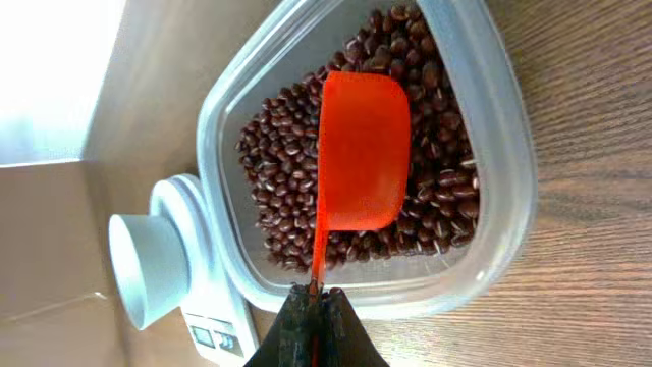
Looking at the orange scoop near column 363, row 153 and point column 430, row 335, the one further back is point column 430, row 335.
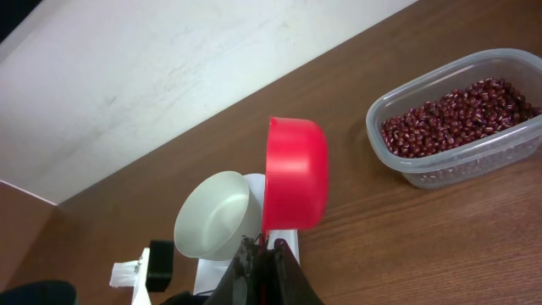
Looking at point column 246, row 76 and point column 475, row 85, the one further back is point column 246, row 76.
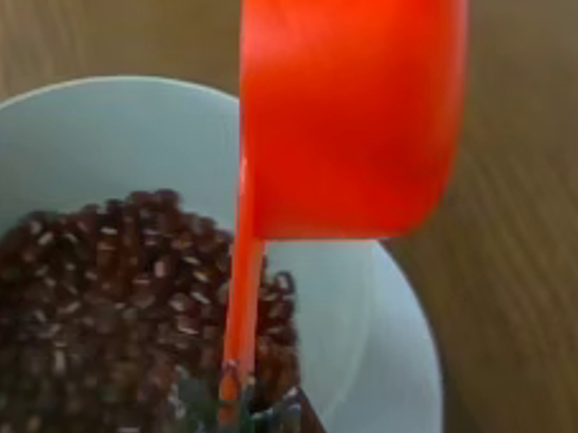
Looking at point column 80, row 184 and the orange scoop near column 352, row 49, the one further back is point column 80, row 184.
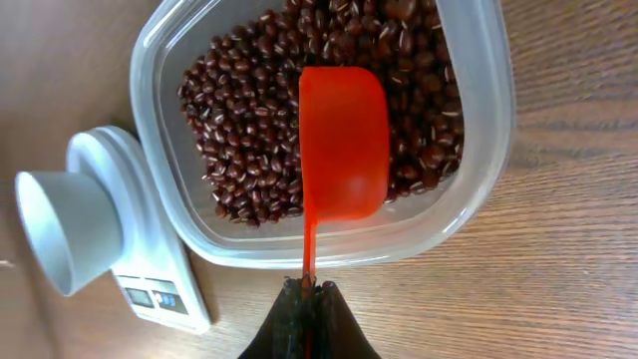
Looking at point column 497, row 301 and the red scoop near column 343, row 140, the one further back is point column 497, row 301.
